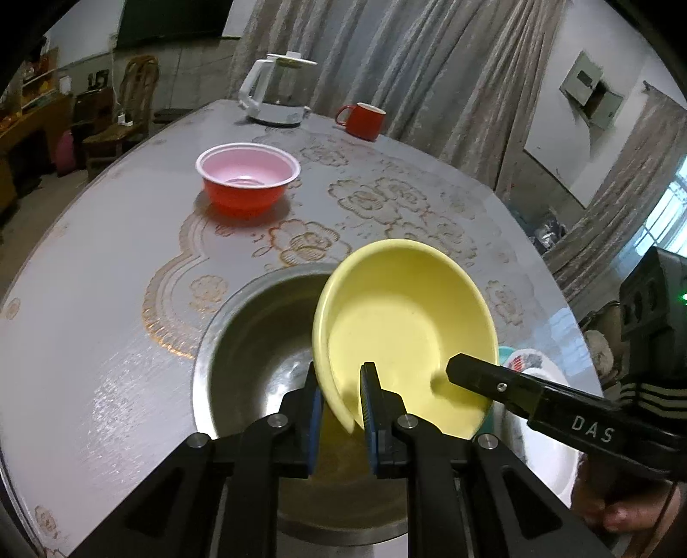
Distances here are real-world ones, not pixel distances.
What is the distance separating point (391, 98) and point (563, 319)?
1.69m

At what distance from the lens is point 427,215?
0.42 metres

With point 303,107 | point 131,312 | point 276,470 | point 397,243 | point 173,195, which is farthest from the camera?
point 303,107

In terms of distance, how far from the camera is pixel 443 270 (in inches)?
6.07

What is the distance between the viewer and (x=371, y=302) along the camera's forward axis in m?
0.16

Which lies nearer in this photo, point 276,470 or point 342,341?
point 276,470

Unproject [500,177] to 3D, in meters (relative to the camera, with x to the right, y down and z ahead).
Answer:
(1.115, -0.862, 1.468)

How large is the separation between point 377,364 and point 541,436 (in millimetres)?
235

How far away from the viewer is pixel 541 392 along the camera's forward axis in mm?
84

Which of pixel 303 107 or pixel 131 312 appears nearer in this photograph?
pixel 131 312

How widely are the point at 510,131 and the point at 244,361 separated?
2.01 m

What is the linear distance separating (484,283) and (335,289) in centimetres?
32.9

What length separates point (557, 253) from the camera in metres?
1.84

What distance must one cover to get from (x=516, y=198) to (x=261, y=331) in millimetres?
2695

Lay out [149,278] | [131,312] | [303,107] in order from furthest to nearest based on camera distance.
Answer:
1. [303,107]
2. [149,278]
3. [131,312]

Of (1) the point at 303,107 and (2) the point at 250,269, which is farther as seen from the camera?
(1) the point at 303,107

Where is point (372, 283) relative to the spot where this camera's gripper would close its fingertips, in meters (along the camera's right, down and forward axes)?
(0.018, -0.044, 0.022)

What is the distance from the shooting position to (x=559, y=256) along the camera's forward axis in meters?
1.82

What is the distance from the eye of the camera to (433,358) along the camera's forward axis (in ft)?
0.54

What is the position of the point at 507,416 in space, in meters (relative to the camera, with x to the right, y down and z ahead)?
(0.140, 0.099, 0.175)

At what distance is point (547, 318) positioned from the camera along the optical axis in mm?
385

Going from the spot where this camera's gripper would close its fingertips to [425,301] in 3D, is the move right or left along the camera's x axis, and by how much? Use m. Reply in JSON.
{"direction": "right", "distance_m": 0.055}

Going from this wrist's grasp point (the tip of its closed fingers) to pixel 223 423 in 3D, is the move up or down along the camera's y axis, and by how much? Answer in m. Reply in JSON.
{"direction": "down", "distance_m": 0.027}

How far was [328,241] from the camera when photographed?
28.8 centimetres

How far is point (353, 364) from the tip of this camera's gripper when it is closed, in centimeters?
1.5

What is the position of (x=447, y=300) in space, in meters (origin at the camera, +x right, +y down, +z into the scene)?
(0.068, 0.000, 0.163)

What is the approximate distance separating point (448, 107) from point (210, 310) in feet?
6.42
